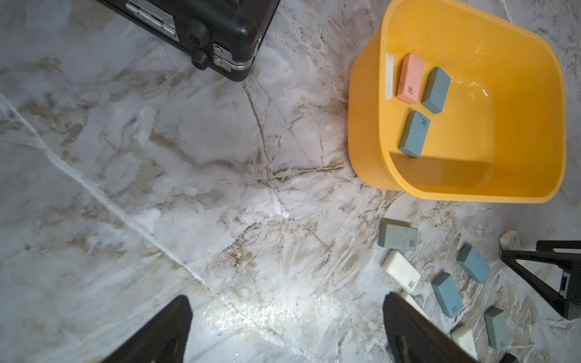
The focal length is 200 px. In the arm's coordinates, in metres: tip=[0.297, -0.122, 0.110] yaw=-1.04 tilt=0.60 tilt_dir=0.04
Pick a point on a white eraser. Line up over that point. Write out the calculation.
White eraser: pixel (396, 265)
Where the gripper would land: (254, 252)
Gap right in the picture: about 0.153 m
Gap up in the picture: about -0.022 m
Picture right, in the arm's axes = (cos(yaw), sin(yaw)) = (cos(-1.04), sin(-1.04)) = (0.506, -0.862)
Picture up, in the arm's axes = (-sin(yaw), cos(yaw)) = (0.862, 0.506)
Move = gap right * picture right + gap up * picture up = 0.153 * (0.506, -0.862) + (-0.022) * (0.862, 0.506) = (0.058, -0.143) m
Goal = tip + move = (0.297, -0.122) + (0.058, -0.143) = (0.355, -0.265) m
Length of the move = sqrt(0.058^2 + (-0.143)^2) = 0.154 m
Lined up already (within 0.02 m)? 0.154 >= 0.02, so no
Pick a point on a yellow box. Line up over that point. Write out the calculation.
Yellow box: pixel (493, 154)
Where the gripper would land: (254, 252)
Gap right in the picture: about 0.310 m
Gap up in the picture: about 0.100 m
Picture right, in the arm's axes = (cos(yaw), sin(yaw)) = (cos(-1.04), sin(-1.04)) = (0.506, -0.862)
Picture up, in the arm's axes = (-sin(yaw), cos(yaw)) = (0.862, 0.506)
Move = gap right * picture right + gap up * picture up = 0.310 * (0.506, -0.862) + 0.100 * (0.862, 0.506) = (0.243, -0.217) m
Goal = tip + move = (0.297, -0.122) + (0.243, -0.217) = (0.540, -0.339) m
Length of the move = sqrt(0.243^2 + (-0.217)^2) = 0.326 m
Lined up already (within 0.02 m)? 0.326 >= 0.02, so no
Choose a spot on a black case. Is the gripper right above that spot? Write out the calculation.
Black case: pixel (216, 31)
Where the gripper would land: (254, 252)
Gap right in the picture: about -0.033 m
Gap up in the picture: about 0.147 m
Picture right, in the arm's axes = (cos(yaw), sin(yaw)) = (cos(-1.04), sin(-1.04)) = (0.506, -0.862)
Picture up, in the arm's axes = (-sin(yaw), cos(yaw)) = (0.862, 0.506)
Move = gap right * picture right + gap up * picture up = -0.033 * (0.506, -0.862) + 0.147 * (0.862, 0.506) = (0.110, 0.103) m
Goal = tip + move = (0.297, -0.122) + (0.110, 0.103) = (0.407, -0.019) m
Length of the move = sqrt(0.110^2 + 0.103^2) = 0.151 m
Lined up (within 0.02 m)? 0.151 >= 0.02, so no
